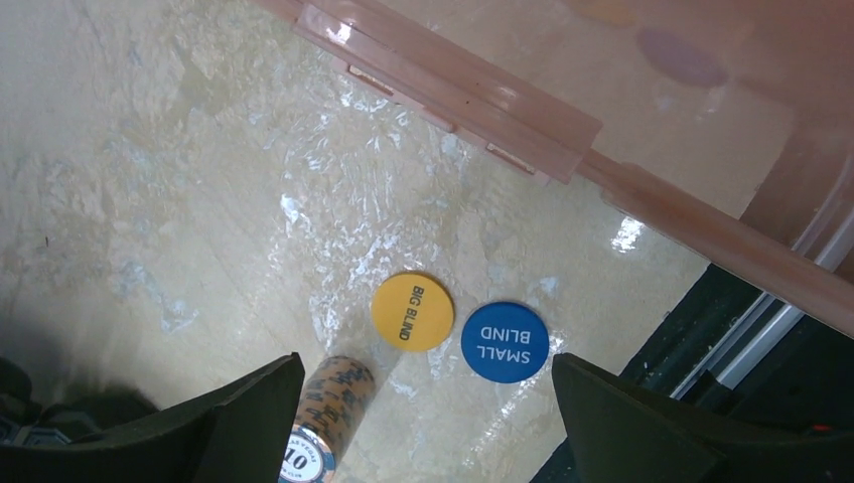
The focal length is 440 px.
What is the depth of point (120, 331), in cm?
29.2
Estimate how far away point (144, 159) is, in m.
0.26
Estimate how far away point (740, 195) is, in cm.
20.8
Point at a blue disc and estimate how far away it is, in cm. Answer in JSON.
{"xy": [506, 332], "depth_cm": 24.2}
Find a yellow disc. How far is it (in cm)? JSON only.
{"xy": [410, 307], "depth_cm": 24.8}
